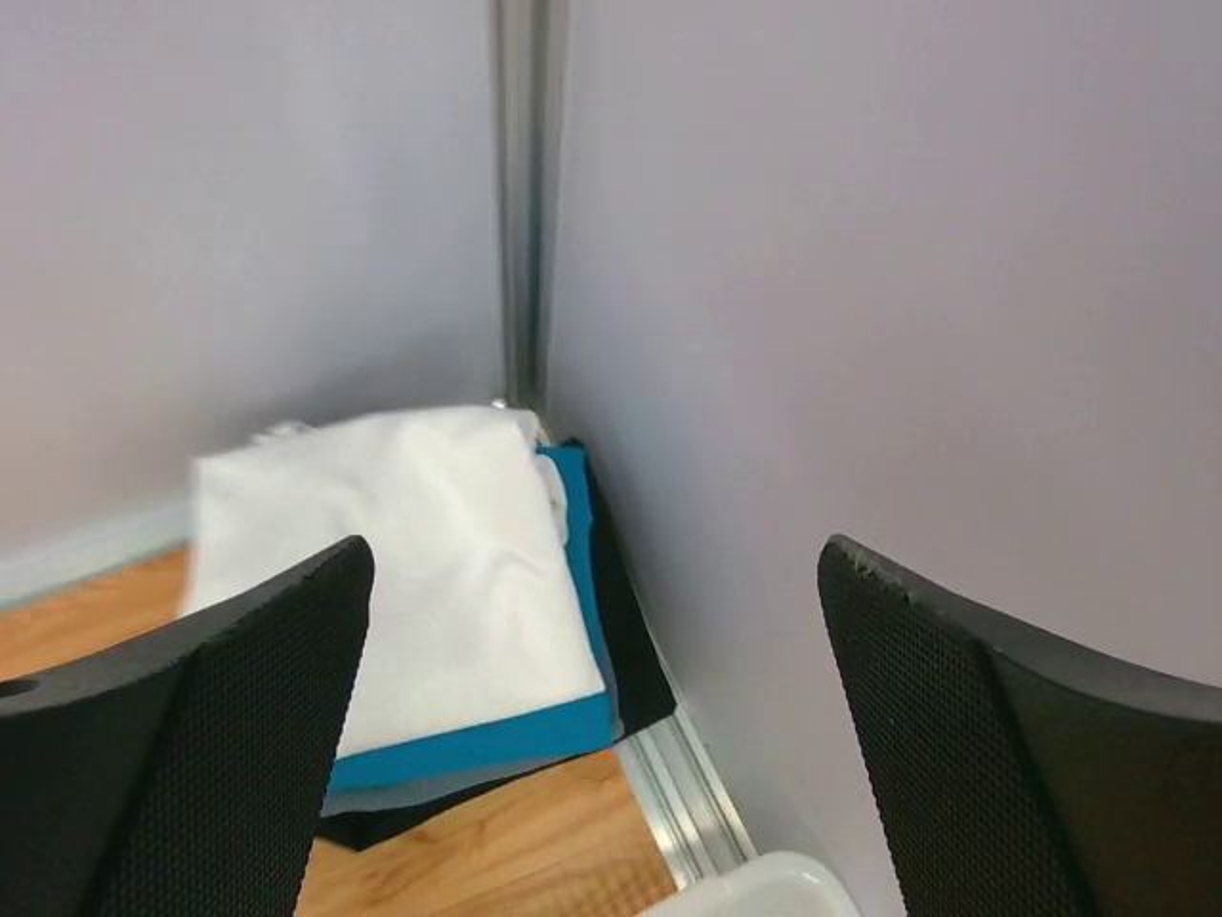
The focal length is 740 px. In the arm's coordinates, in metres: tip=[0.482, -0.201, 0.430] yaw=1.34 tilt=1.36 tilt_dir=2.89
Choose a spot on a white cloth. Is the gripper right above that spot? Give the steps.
White cloth: pixel (478, 639)
Spot straight below the gripper: (548, 750)
Error right in the image ≈ -0.041 m
Error up in the image ≈ 0.052 m
Image right, in the arm's axes = (cos(yaw), sin(yaw)) = (cos(1.34), sin(1.34)) = (0.229, 0.973)
Image up, in the arm's axes = (-sin(yaw), cos(yaw)) = (-0.973, 0.229)
Move = error right · image right + error up · image up = -0.041 · (0.229, 0.973) + 0.052 · (-0.973, 0.229) = (-0.060, -0.028) m
Target = tip + move = (0.482, -0.201) + (-0.060, -0.028) = (0.422, -0.229) m
Length of the move = √((-0.060)² + (-0.028)²) = 0.066 m
Lined up (within 0.02 m)? 0.066 ≥ 0.02, so no
